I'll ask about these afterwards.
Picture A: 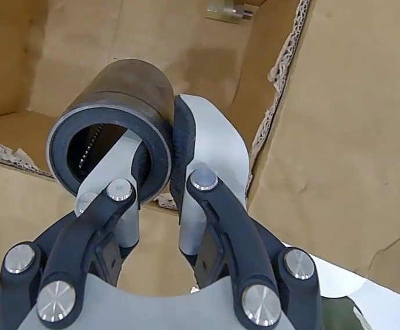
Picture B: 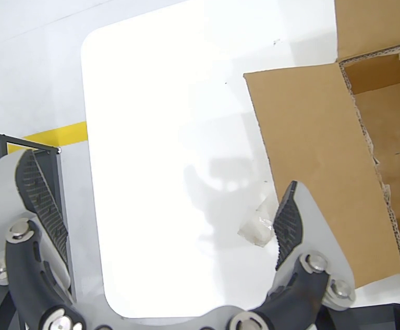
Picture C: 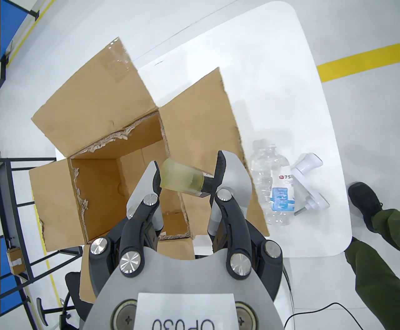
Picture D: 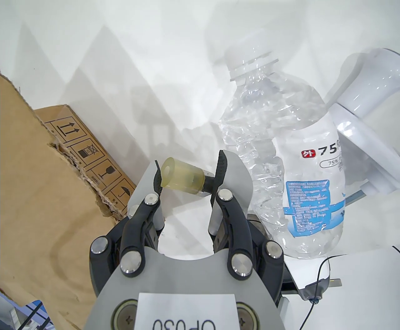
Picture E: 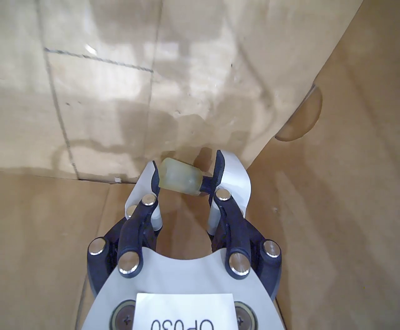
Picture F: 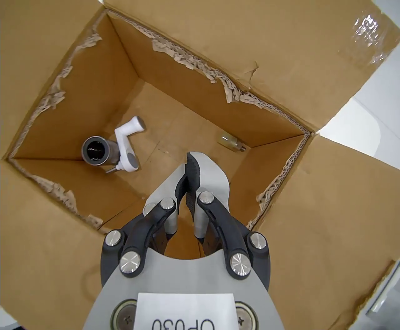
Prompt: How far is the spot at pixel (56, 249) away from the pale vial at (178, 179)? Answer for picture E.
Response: 9.6 cm

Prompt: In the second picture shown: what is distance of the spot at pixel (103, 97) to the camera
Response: 48.9 cm

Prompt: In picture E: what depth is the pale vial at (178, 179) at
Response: 12.0 cm

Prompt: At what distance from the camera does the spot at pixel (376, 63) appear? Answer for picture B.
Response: 32.7 cm

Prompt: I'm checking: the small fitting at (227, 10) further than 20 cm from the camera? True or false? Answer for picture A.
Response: true

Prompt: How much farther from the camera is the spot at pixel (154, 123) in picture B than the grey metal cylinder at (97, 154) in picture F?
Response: 20.8 cm

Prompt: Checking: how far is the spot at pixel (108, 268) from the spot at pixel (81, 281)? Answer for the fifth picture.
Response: 5.2 cm

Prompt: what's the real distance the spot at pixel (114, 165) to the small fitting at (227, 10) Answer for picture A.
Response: 30.0 cm

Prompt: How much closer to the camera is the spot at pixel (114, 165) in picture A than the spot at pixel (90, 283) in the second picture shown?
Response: 95.0 cm

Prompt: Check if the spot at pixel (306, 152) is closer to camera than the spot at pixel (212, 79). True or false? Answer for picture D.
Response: true

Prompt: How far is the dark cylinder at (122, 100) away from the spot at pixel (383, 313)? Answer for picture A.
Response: 150.6 cm

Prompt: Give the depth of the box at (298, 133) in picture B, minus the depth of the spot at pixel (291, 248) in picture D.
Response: 14.6 cm

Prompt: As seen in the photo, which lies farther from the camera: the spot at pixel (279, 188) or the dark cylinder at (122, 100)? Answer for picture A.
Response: the spot at pixel (279, 188)

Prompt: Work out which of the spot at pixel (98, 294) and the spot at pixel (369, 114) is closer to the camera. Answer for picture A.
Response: the spot at pixel (98, 294)

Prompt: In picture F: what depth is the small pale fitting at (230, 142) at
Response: 31.4 cm

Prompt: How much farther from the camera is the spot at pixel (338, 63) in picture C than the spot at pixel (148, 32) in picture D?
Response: 55.0 cm

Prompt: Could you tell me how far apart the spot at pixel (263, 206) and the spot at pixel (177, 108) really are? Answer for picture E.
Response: 11.2 cm

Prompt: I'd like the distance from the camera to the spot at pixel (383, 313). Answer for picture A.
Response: 125.0 cm

